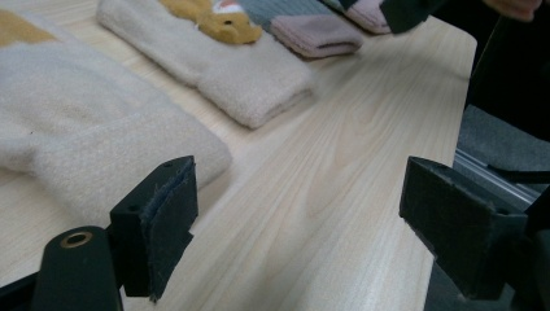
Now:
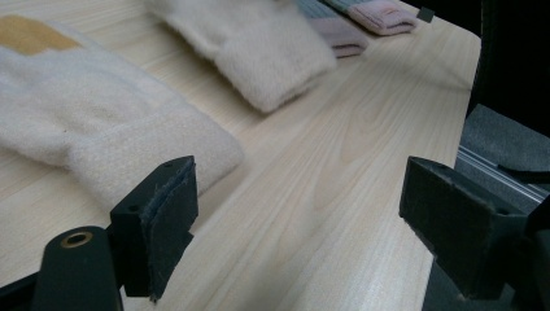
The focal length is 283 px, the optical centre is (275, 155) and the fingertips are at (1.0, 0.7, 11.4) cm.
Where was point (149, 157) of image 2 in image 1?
[127, 162]
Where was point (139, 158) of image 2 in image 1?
[115, 163]
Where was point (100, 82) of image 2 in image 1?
[74, 78]
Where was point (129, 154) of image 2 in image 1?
[103, 159]
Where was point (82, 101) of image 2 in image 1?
[51, 100]
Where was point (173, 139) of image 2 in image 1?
[154, 141]
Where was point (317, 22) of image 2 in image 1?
[310, 19]
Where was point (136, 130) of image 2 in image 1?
[113, 131]
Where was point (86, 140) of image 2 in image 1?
[54, 143]
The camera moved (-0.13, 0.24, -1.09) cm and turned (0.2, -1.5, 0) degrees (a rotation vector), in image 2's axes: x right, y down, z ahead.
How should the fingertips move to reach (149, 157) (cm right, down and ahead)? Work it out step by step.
Same point in image 1: (127, 162)
Lens distortion: small
With the camera's turn undone = (127, 162) rotated by (-0.2, 1.5, 0) degrees = (136, 163)
Shift in x = 136 - 149 = -13 px
Pixels from centre = 136 - 275 = -139 px
Depth = (focal length * move right - pixels from centre * move ahead) / shift = (283 * (-0.13) - (-139) * (-1.09)) / (-13) = (-36.79 - 151.51) / (-13) = -188.3 / (-13) = 14.5 cm
Right of the camera = (x - centre x) * depth / focal length = (149 - 275) * 14.5 / 283 = -6.5 cm
Down from the camera = (y - centre y) * depth / focal length = (157 - 155) * 14.5 / 283 = 0.1 cm
From the fingertips = (right, down, depth) - fingertips = (-6.5, 0.1, 14.5) - (1.0, 0.7, 11.4) = (-7.5, -0.6, 3.1) cm
Would closing now pinch that exact spot? no
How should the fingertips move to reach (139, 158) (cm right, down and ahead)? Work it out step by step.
Same point in image 1: (115, 163)
Lens distortion: small, but the point shifts too little to triangulate reliably
Depth: about 13.3 cm
Right of the camera = (x - centre x) * depth / focal length = (139 - 275) * 13.3 / 283 = -6.4 cm
Down from the camera = (y - centre y) * depth / focal length = (158 - 155) * 13.3 / 283 = 0.1 cm
From the fingertips = (right, down, depth) - fingertips = (-6.4, 0.1, 13.3) - (1.0, 0.7, 11.4) = (-7.4, -0.6, 1.9) cm
Would closing now pinch that exact spot? no
